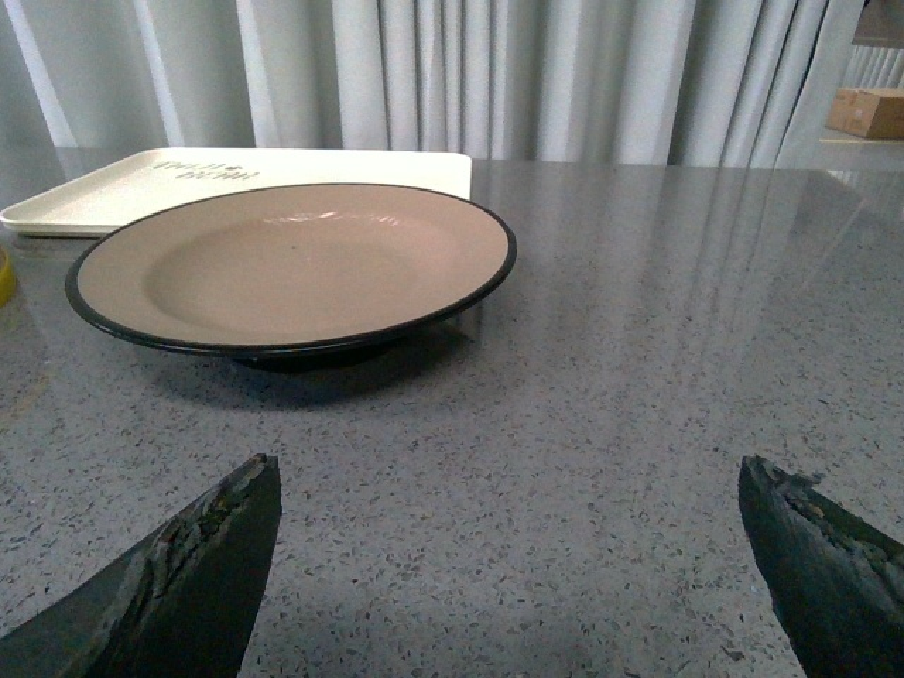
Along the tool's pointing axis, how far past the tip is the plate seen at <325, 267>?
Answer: 248mm
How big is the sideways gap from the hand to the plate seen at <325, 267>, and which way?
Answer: left by 87mm
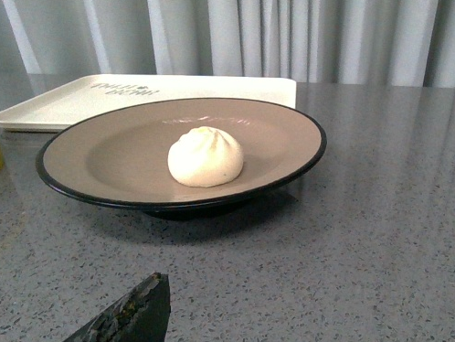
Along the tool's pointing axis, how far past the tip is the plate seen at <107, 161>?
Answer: 213mm
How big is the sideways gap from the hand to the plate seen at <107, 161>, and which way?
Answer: left by 159mm
